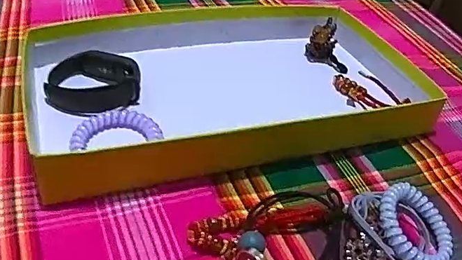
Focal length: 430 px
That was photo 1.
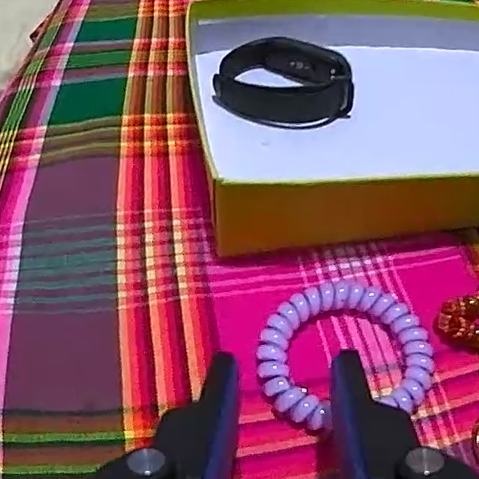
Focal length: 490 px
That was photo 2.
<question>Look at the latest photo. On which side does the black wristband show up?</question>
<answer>Right.</answer>
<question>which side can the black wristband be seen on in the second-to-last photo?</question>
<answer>Left.</answer>
